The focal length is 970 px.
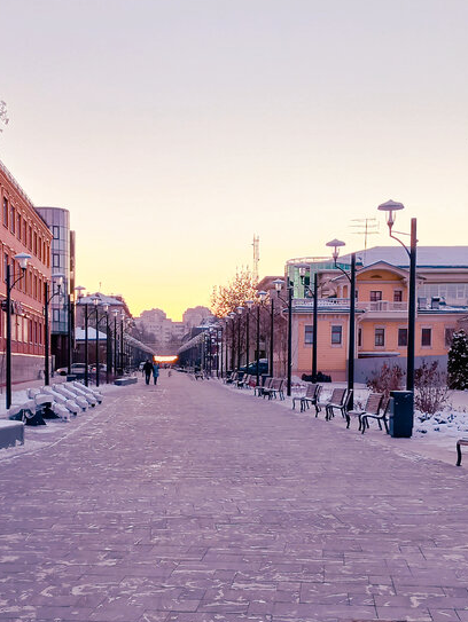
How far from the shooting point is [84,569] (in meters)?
6.99

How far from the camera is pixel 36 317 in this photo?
214ft

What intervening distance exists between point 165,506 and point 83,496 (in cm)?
135

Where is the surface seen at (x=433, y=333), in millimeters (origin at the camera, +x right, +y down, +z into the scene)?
(14752, 1842, 74093)

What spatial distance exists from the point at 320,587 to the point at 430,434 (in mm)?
15384

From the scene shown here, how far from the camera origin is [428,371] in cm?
3082

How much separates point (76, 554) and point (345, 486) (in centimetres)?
554

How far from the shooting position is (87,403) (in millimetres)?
33419

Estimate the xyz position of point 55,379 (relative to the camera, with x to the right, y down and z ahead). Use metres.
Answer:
(-11.67, 4.50, 62.80)

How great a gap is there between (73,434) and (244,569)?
50.1 ft

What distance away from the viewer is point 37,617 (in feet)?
18.3

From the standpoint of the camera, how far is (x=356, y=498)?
11171mm

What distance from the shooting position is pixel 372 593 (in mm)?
6373

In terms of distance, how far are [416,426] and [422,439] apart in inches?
82.9

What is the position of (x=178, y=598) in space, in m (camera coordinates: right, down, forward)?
(-0.36, 1.87, 6.16)

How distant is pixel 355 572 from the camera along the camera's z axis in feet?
23.2

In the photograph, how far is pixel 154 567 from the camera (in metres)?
7.12

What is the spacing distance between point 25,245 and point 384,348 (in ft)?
94.3
